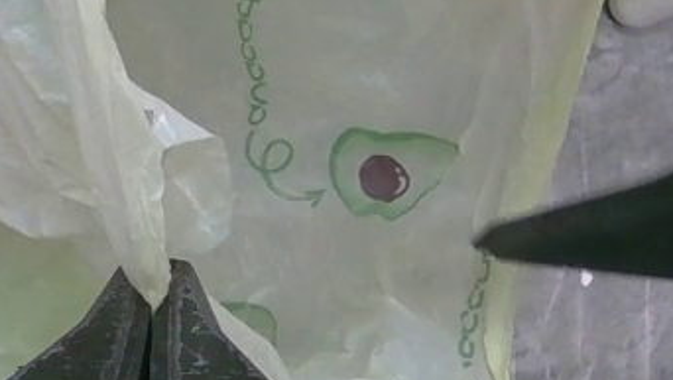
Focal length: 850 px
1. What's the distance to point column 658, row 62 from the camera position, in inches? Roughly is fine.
23 in
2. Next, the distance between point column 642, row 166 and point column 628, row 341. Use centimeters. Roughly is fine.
11 cm
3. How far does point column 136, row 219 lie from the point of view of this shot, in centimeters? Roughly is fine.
12 cm
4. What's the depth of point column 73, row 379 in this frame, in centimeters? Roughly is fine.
9 cm
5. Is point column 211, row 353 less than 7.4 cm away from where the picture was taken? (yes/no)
no
